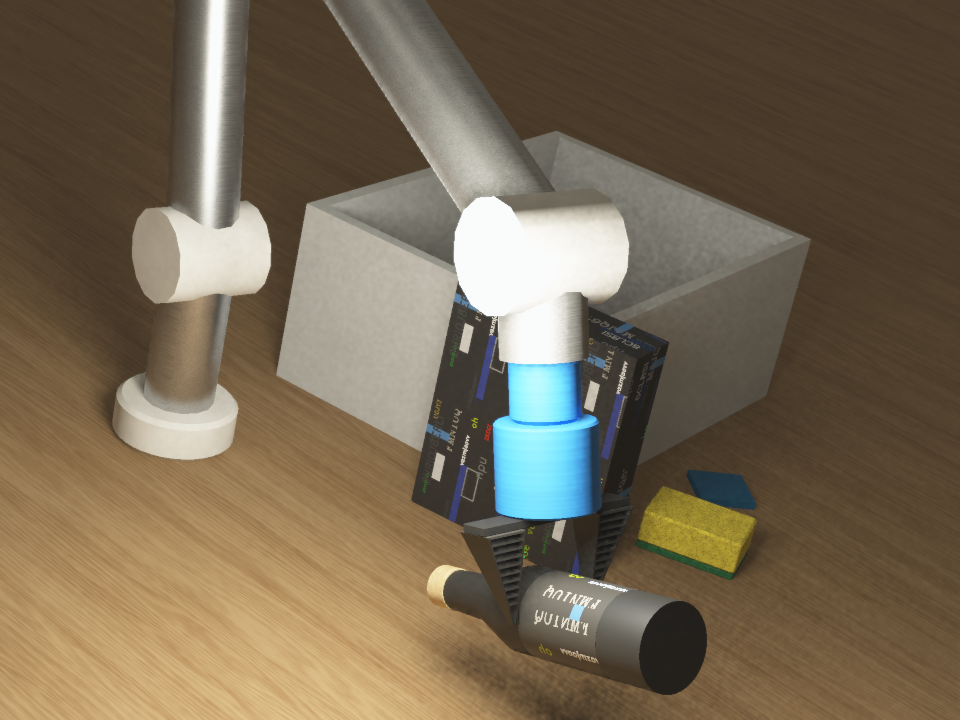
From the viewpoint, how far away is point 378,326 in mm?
1872

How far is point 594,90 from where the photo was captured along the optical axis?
2.917 meters

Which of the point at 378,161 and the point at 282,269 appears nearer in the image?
the point at 282,269

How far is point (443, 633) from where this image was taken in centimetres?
162.4

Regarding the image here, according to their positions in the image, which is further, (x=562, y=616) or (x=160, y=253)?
(x=160, y=253)

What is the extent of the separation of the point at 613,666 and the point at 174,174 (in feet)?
1.931

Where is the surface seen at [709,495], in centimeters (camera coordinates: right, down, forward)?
(20.2, 11.9, 189.9)

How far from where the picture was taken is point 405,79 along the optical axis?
1.456 m

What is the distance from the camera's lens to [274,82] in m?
2.683

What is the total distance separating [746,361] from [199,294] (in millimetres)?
580

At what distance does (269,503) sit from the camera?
1.746 metres

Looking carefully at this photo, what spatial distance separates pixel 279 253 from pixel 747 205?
0.680m

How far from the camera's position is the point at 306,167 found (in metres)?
2.441

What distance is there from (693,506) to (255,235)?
16.97 inches

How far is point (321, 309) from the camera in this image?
75.03 inches

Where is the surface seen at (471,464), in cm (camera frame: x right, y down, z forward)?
(-0.7, 8.5, 175.2)

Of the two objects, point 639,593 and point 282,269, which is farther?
point 282,269
